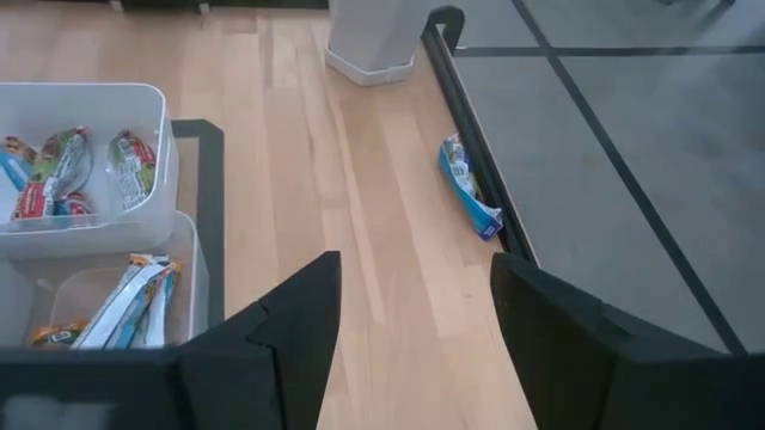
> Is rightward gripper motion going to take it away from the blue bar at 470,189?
No.
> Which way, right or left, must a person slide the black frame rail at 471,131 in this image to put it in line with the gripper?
Left.
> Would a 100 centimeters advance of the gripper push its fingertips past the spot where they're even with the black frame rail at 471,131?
Yes.
